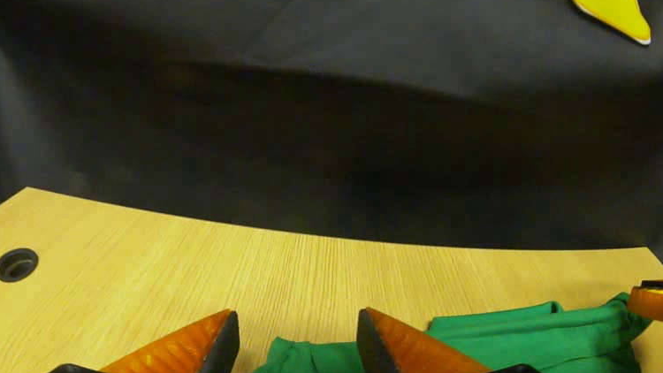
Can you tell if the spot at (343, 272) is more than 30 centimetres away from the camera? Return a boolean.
false
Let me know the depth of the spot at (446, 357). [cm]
Roughly 7.8 centimetres.
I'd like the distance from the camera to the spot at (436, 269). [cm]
I'd say 23.0 centimetres.
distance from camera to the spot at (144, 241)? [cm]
The camera is 20.4 centimetres from the spot at (144, 241).
